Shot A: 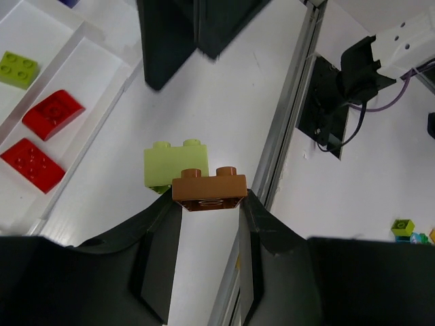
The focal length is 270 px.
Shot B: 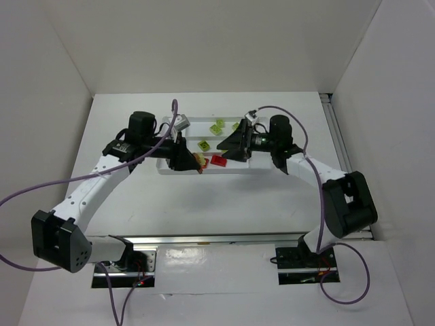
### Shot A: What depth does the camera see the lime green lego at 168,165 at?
about 0.131 metres

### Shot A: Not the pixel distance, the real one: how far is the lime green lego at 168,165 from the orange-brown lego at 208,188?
about 0.028 metres

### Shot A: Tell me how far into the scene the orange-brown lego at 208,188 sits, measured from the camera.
about 0.114 metres

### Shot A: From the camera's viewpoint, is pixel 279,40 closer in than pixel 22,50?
no

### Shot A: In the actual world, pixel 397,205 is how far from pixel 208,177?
about 0.644 metres

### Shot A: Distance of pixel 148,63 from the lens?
about 0.198 metres

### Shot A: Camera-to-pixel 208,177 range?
about 0.115 metres

